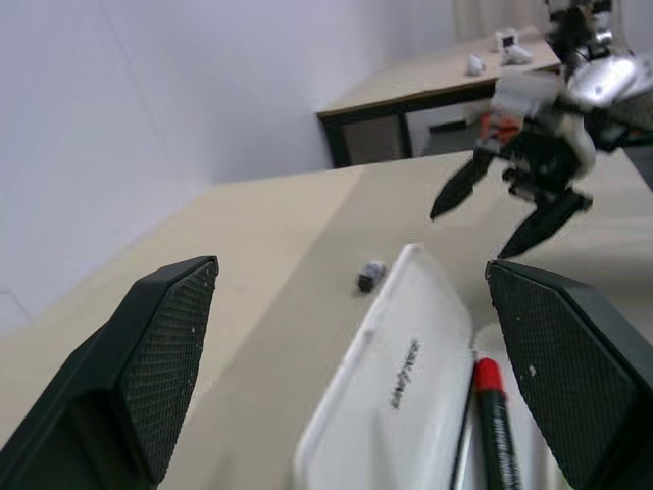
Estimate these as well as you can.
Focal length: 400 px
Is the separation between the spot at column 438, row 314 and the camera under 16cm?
nope
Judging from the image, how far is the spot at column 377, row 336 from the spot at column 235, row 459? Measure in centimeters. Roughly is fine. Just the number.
15
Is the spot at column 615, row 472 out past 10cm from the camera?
nope
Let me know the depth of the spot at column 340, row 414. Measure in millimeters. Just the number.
177
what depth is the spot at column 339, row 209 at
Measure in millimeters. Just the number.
624
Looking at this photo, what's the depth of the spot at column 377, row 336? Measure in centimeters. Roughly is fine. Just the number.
21
